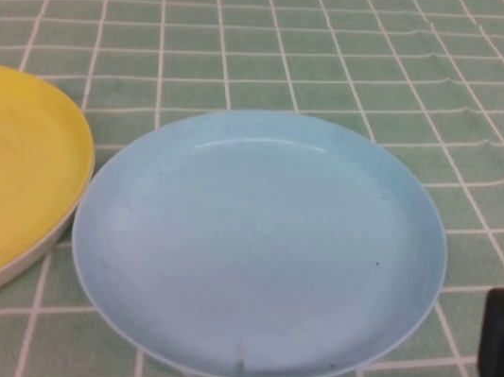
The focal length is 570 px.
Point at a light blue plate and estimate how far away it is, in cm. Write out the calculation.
Location: (259, 248)
Opposite edges: (74, 248), (445, 248)
Span in the image = 445 - 74 = 371 px
Physical span ≈ 18.3 cm
Depth = focal length · physical span / span in the image = 570 · 18.3 / 371 = 28.1 cm
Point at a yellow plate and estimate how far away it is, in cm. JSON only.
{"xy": [45, 138], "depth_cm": 33.7}
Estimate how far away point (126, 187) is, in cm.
31.5
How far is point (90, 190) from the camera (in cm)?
29.5
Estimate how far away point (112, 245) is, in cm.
28.8
